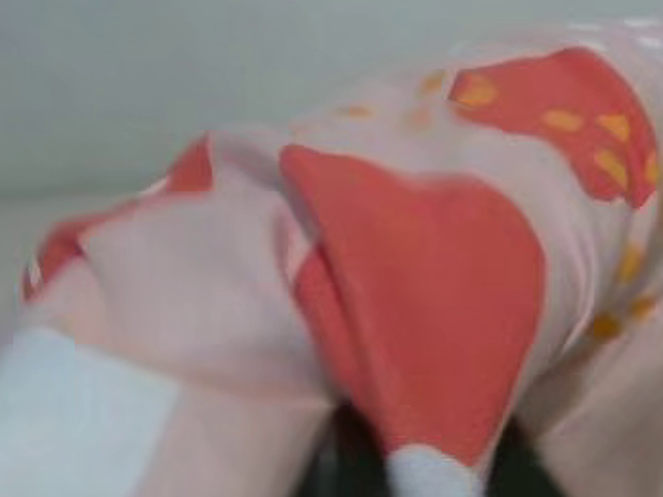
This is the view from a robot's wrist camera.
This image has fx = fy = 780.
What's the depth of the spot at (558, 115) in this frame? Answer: ~16.1 cm
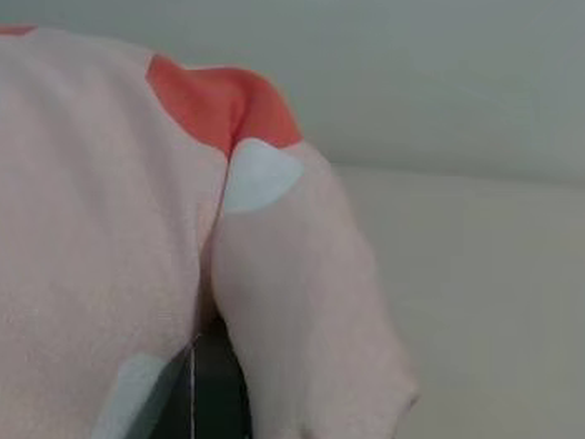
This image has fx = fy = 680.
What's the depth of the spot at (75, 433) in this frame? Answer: ~7.9 cm
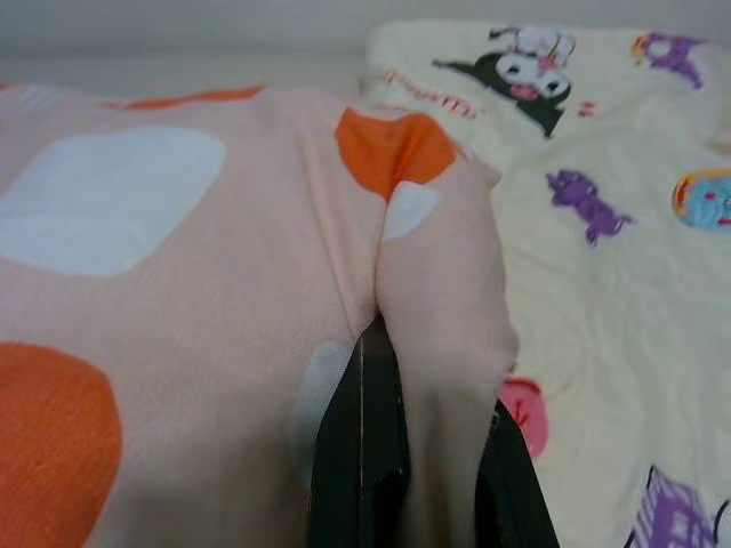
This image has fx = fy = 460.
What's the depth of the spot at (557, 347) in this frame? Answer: ~41.8 cm
